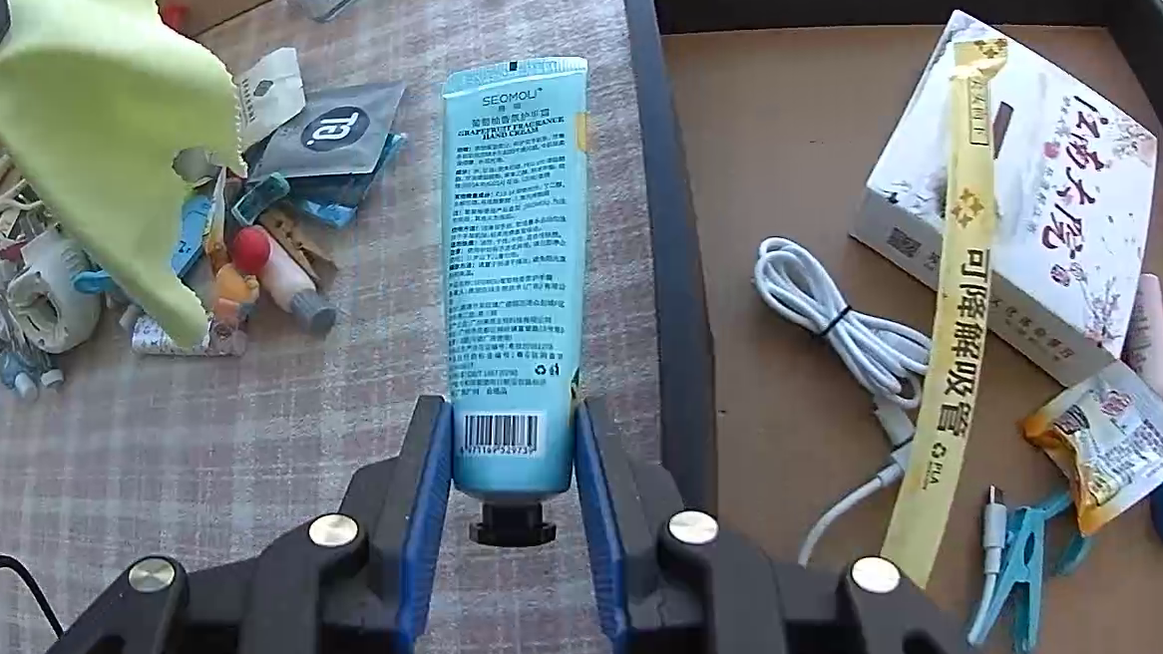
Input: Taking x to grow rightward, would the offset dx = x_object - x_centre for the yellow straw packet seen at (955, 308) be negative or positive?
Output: Positive.
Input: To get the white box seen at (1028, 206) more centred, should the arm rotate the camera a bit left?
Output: No.
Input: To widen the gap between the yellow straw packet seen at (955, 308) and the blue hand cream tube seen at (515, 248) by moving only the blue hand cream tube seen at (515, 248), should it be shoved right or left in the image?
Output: Left.
